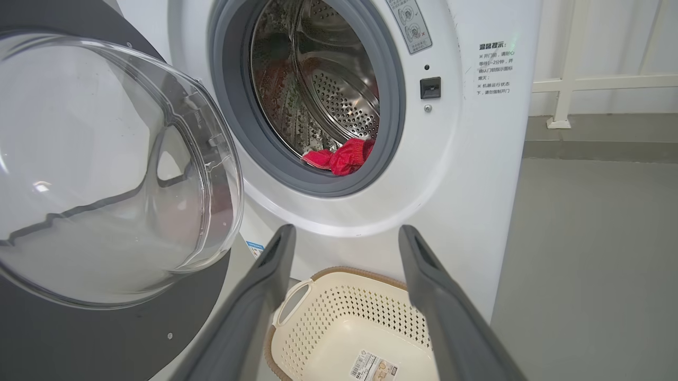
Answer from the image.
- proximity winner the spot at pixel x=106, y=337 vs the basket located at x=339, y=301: The spot at pixel x=106, y=337.
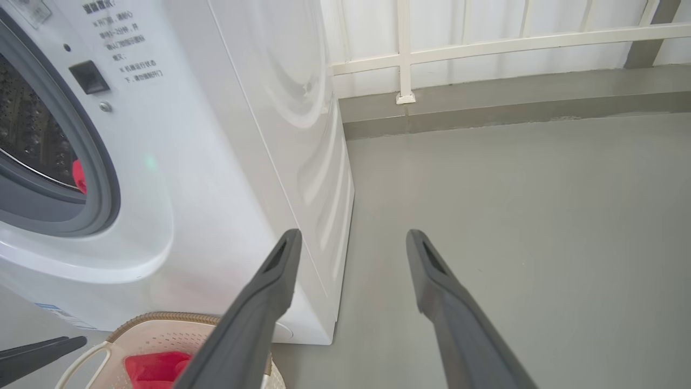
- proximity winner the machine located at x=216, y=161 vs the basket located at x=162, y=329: The machine.
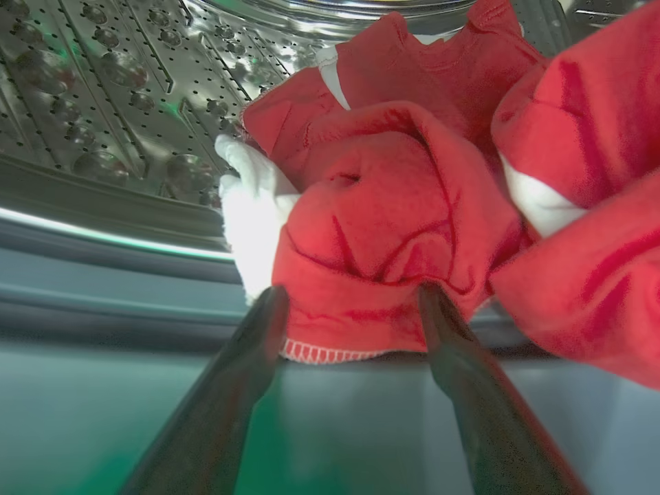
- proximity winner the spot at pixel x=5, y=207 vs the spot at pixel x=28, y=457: The spot at pixel x=28, y=457.
